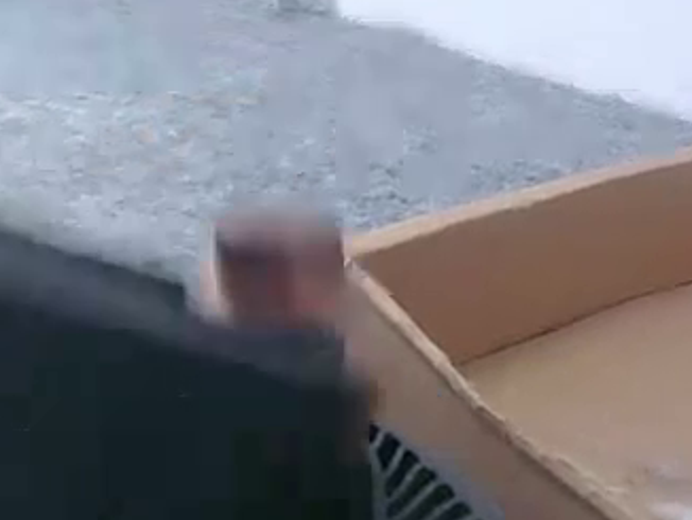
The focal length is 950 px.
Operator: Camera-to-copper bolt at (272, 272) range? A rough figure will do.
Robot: 0.11 m.
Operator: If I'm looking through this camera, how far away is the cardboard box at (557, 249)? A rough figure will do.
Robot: 0.25 m.
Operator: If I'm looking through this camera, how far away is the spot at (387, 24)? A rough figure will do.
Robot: 0.53 m.
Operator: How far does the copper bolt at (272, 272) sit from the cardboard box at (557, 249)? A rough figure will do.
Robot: 0.15 m.
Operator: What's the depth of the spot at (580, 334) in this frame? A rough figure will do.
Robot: 0.26 m.
